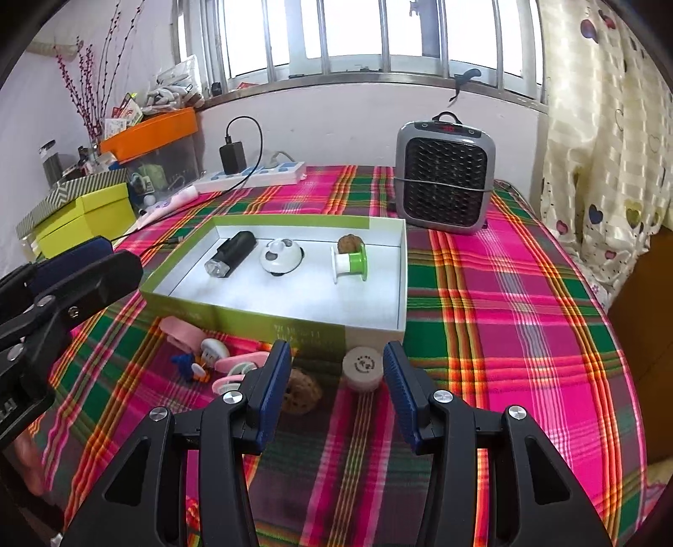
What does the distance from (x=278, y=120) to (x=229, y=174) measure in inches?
7.76

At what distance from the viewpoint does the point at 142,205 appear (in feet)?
1.646

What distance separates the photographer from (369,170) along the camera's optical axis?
0.495m

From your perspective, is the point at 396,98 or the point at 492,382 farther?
the point at 396,98

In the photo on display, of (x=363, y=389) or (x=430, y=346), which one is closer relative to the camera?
(x=363, y=389)

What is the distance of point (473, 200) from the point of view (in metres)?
0.248

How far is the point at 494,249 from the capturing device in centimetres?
26.7

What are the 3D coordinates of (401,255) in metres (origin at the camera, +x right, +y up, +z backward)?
(0.067, 0.027, -0.253)

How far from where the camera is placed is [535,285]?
0.216m

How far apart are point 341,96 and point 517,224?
1.499 feet

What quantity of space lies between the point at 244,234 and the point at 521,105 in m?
0.665

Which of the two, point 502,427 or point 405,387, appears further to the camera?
point 405,387

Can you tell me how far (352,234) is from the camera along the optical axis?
27.7 centimetres

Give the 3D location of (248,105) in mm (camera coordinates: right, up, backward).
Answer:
(-217, 444, -515)

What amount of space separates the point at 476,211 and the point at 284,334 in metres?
0.241

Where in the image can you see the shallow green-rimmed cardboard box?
(379, 324)

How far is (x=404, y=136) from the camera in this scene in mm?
245

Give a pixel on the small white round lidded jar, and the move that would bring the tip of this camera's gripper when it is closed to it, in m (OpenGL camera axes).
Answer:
[363, 373], offset (0.016, -0.019, -0.021)

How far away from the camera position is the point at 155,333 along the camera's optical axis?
0.205 meters
